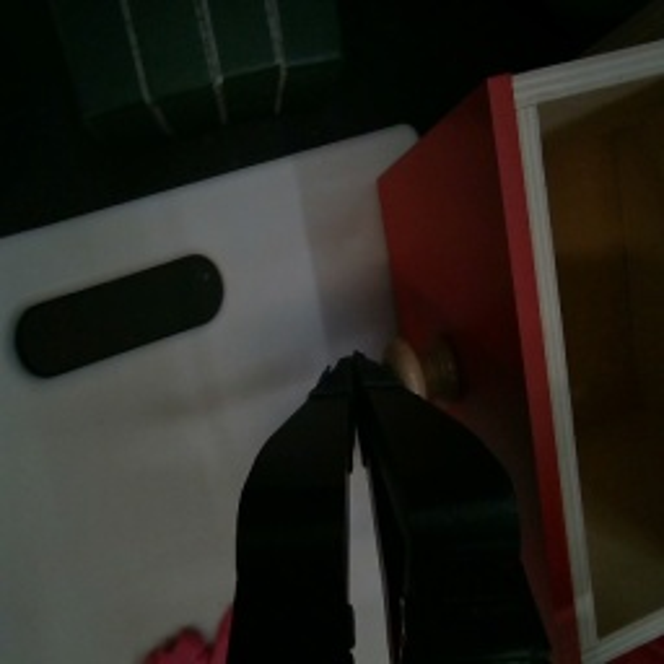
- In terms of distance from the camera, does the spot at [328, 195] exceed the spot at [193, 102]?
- Yes.
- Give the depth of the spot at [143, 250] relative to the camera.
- 15.8 cm.
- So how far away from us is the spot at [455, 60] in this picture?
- 18.2 cm.
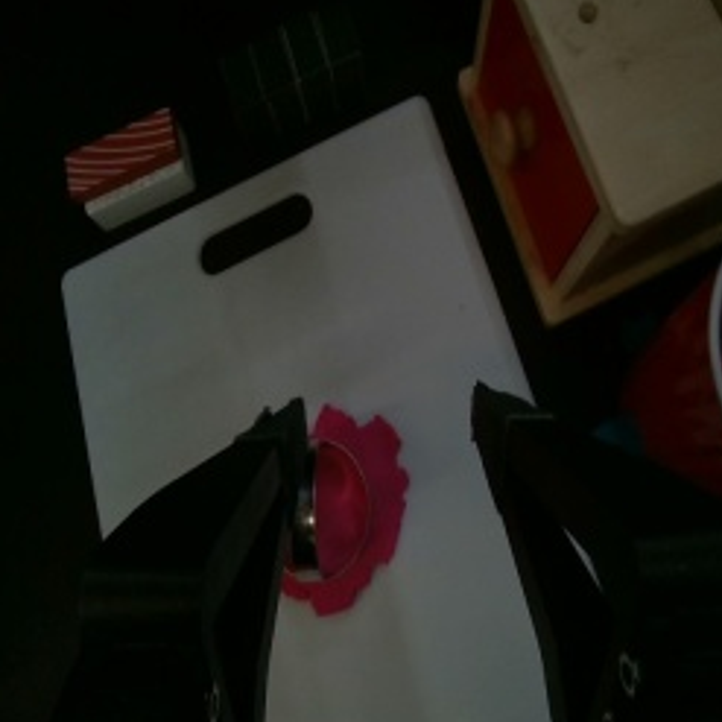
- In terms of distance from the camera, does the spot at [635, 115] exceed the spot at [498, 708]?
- No.
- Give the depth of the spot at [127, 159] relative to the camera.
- 28.4 cm.
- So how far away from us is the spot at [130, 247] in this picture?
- 31.1 cm.
